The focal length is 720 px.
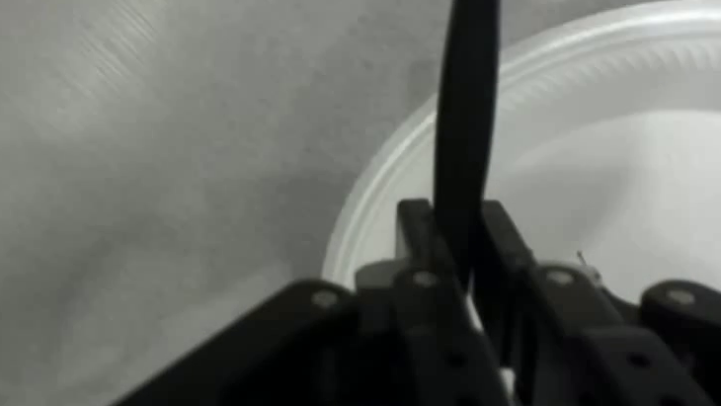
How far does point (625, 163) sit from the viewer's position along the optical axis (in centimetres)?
23.7

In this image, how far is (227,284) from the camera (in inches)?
11.16

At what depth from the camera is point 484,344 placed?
10.5 cm

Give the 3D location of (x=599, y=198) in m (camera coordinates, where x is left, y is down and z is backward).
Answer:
(-0.078, -0.002, -0.243)

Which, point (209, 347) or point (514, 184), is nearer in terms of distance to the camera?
point (209, 347)

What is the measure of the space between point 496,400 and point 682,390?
0.024m

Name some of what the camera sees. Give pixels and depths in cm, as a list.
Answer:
- handle (465, 85): 13.8 cm

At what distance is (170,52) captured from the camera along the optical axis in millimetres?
255

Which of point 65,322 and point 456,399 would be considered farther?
point 65,322

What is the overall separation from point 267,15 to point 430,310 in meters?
0.155

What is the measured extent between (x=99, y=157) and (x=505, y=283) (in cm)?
18.8

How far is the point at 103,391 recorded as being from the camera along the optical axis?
31.2cm

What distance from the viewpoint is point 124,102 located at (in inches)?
10.41

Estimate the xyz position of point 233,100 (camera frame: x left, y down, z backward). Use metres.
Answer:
(0.046, -0.037, -0.257)

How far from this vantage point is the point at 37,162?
0.917 ft

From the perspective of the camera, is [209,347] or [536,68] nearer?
[209,347]

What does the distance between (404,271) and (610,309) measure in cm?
3.5

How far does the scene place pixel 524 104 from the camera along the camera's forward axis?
223 millimetres
